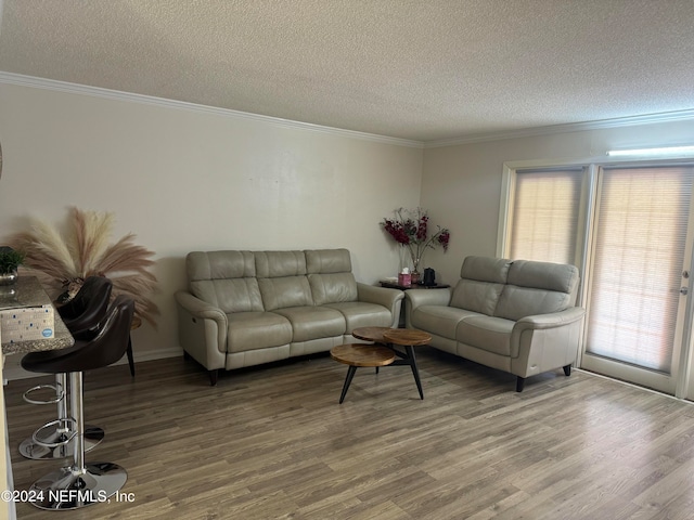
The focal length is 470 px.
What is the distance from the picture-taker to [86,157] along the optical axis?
3992mm

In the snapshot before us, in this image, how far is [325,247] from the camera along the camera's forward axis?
5.56 metres

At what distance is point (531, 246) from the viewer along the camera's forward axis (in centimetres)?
515

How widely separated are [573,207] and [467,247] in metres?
1.32

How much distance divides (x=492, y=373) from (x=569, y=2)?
3.30 metres

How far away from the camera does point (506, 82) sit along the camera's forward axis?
10.8 feet

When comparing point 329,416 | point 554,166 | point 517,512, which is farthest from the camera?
point 554,166

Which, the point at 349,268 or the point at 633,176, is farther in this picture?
the point at 349,268

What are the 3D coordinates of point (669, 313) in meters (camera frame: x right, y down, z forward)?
(2.79, 0.46, 4.08)

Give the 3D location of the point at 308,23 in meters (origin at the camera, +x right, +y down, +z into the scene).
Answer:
(-0.20, -1.20, 2.40)

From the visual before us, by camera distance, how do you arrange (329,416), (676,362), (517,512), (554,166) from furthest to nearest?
(554,166)
(676,362)
(329,416)
(517,512)

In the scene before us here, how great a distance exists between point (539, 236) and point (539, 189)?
512 mm

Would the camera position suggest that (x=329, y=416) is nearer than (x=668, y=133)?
Yes

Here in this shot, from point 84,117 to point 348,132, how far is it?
8.98ft

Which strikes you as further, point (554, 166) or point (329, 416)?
point (554, 166)

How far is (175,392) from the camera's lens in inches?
145

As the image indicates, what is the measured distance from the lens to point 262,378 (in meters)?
4.08

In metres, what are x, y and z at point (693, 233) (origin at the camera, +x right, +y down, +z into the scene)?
(2.86, -0.22, 3.89)

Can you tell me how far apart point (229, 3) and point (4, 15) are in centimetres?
122

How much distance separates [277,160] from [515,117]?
242cm

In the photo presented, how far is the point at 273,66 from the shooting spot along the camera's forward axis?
10.3 ft

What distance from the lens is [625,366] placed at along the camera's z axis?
4.35 m

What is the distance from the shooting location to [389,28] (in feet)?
7.95
